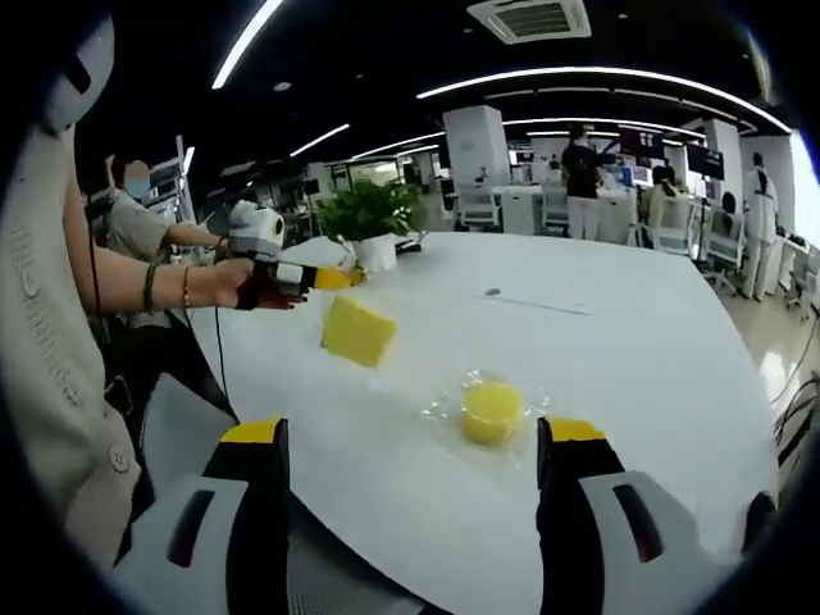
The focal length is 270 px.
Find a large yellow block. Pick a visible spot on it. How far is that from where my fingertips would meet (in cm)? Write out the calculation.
Where the fingertips would meet: pixel (434, 413), depth ≈ 12.8 cm
Large yellow block: pixel (356, 333), depth ≈ 33.9 cm
Ahead = object depth - fingertip depth = 33.9 - 12.8 = 21.1 cm
Right of the fingertips ≈ -8.2 cm
Down from the fingertips ≈ -1.6 cm
Straight-line distance = sqrt(ahead^2 + right^2 + down^2) = sqrt(21.1^2 + (-8.2)^2 + (-1.6)^2) = 22.7 cm
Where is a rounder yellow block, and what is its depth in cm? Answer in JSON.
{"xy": [491, 417], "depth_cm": 29.5}
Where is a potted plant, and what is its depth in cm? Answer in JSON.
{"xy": [365, 214], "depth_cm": 78.5}
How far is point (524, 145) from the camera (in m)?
5.270
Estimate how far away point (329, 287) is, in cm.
33.6
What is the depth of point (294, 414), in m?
0.394
